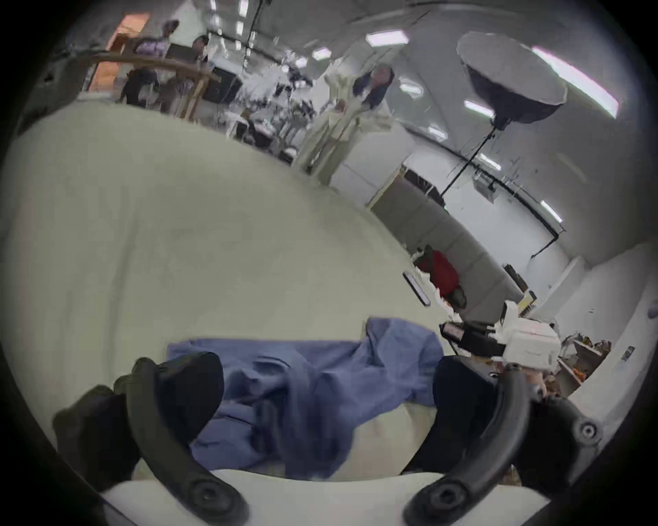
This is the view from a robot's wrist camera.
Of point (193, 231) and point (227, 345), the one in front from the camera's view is point (227, 345).
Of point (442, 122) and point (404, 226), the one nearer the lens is point (404, 226).
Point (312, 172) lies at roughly 1.61 m from the camera.
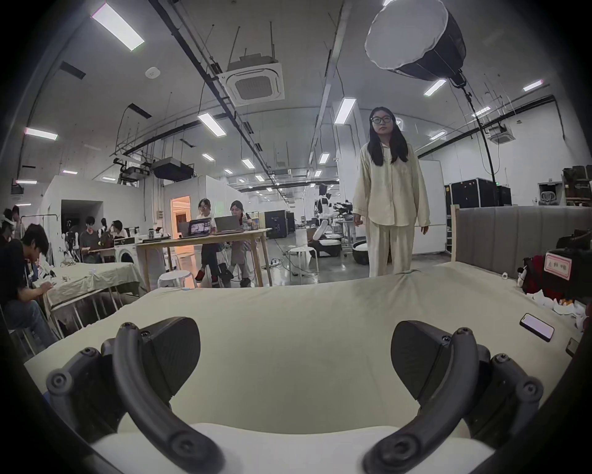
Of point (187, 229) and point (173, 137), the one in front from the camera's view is point (187, 229).
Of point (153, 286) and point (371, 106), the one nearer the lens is point (153, 286).
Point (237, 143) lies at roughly 6.32 m from the camera.
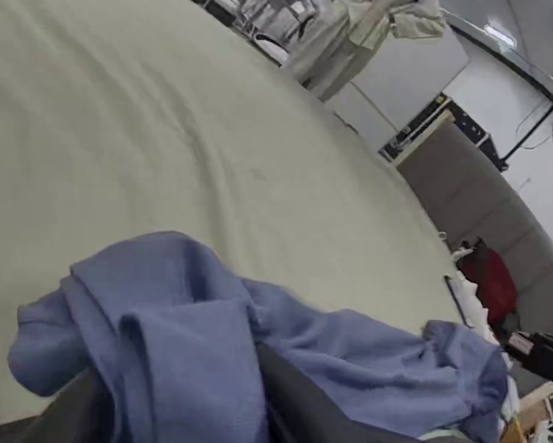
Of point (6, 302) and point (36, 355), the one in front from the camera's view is point (36, 355).
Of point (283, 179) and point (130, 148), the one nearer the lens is point (130, 148).
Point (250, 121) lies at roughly 0.47 m from the camera.
